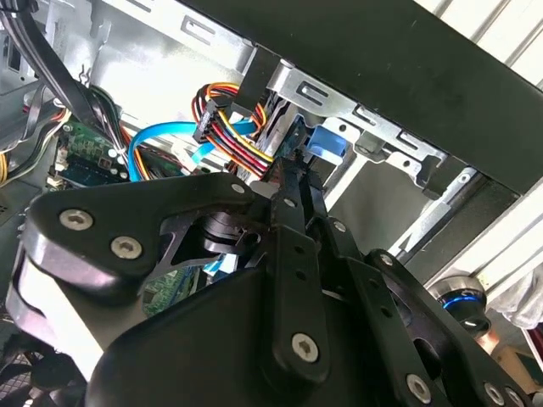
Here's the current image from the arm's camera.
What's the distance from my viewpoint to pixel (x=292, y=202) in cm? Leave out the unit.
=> 12.5
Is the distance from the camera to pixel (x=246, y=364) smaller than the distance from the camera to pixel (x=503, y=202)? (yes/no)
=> Yes
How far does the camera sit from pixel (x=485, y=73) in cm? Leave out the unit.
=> 11.9
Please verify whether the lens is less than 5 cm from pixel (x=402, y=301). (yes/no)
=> No
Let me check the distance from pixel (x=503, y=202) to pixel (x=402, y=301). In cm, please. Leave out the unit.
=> 8.1
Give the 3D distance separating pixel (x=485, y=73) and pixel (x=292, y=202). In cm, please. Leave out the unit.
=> 8.3
